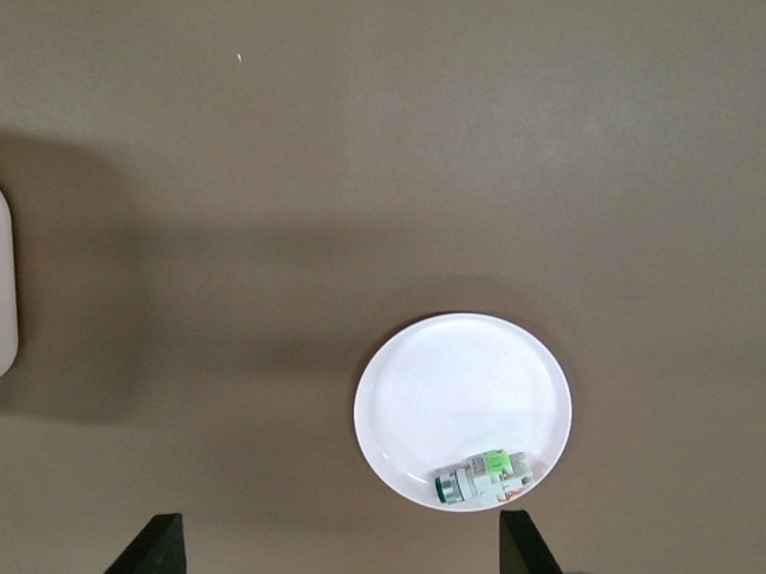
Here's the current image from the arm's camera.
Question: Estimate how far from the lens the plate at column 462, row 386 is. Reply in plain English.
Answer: Estimated at 0.467 m.

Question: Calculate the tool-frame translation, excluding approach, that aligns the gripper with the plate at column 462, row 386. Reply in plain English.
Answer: Move 0.088 m right and 0.027 m down.

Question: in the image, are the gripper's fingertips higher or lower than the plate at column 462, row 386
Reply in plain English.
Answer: In the image, the gripper's fingertips appear lower than the plate at column 462, row 386.

